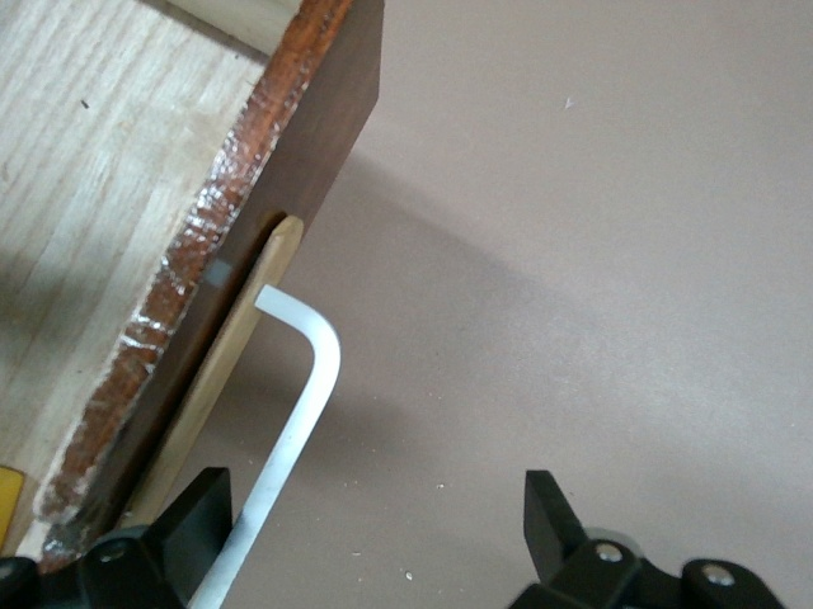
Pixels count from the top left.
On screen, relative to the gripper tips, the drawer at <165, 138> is higher.
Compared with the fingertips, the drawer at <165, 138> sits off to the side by 99 millimeters left.
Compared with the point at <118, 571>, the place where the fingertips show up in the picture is higher.
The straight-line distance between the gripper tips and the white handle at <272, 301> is 75 millimeters.
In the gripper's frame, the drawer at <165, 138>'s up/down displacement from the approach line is 133 millimeters up.
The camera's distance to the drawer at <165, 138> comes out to 218 millimeters.
